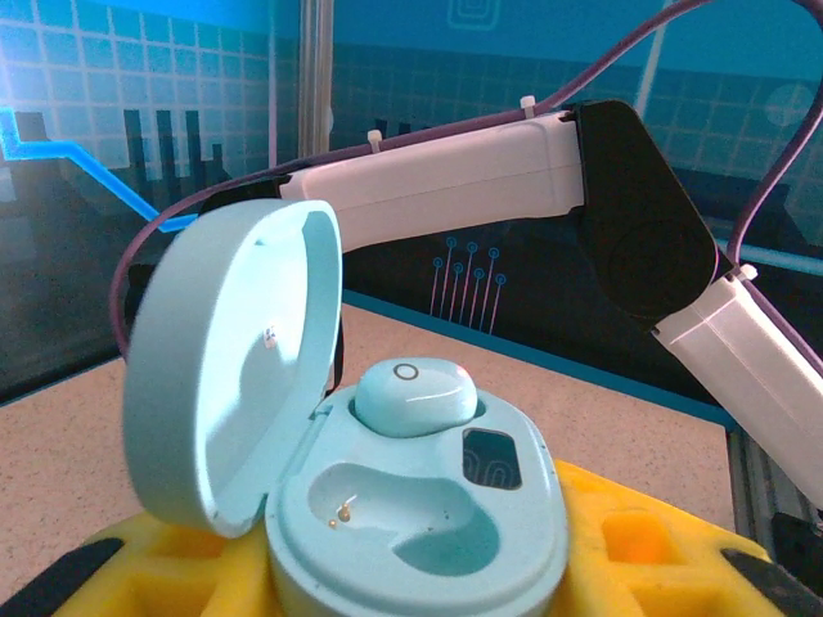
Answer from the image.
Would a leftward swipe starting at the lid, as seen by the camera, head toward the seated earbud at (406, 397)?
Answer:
No
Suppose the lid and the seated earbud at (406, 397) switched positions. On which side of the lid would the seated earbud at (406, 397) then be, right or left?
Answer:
Left
